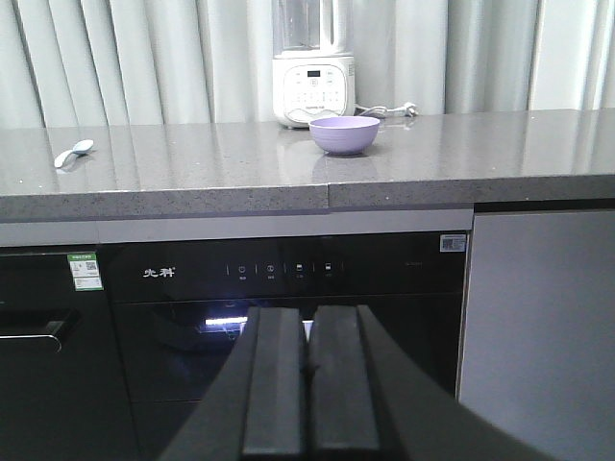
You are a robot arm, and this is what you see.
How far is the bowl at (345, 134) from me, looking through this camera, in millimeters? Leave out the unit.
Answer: 843
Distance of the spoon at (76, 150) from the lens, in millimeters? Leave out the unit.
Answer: 949
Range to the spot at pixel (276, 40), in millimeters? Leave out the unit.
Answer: 1176
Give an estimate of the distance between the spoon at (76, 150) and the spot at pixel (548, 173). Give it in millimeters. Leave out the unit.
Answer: 854
